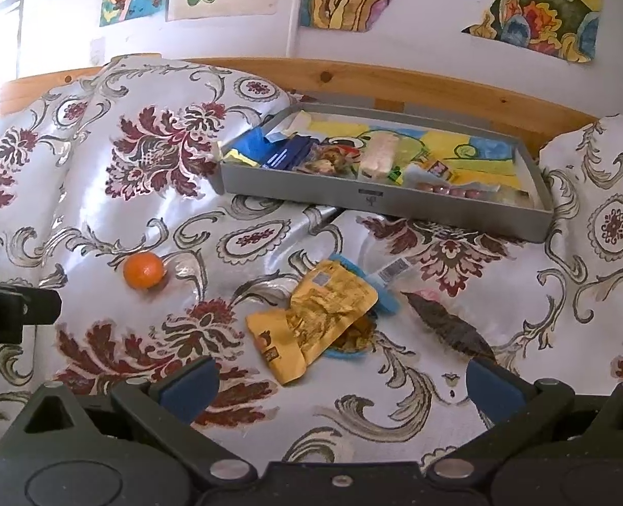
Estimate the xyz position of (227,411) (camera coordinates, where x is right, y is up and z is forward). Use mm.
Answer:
(-52, -94, 210)

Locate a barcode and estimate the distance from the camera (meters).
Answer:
(389, 269), 0.320 meters

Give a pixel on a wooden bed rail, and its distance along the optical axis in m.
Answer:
(415, 78), 0.535 m

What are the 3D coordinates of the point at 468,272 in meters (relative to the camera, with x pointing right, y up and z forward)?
(0.132, -0.016, 0.302)

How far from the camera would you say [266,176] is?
1.281 feet

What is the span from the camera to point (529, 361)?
0.247 meters

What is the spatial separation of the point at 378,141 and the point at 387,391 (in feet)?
1.055

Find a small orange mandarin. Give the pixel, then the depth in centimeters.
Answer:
(143, 269), 31.4 centimeters

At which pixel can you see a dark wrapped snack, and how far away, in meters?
(448, 323), 0.274 meters

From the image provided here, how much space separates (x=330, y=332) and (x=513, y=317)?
0.486ft

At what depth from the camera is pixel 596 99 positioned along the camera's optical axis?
1.599 feet

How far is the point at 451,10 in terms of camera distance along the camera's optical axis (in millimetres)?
522

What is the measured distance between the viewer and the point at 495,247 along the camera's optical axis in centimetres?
32.0

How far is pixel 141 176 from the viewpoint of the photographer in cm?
40.9

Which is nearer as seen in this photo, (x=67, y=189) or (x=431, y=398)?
(x=431, y=398)

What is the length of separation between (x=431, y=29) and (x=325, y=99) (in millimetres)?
225

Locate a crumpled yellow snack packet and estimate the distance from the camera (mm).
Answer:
(319, 318), 287 mm

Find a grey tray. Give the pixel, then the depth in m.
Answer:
(379,203), 0.367 m

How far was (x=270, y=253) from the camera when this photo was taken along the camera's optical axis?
1.073 ft

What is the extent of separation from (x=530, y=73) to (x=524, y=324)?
485 millimetres

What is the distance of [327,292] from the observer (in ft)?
0.995

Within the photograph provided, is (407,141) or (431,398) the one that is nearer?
(431,398)

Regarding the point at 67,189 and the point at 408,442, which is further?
the point at 67,189
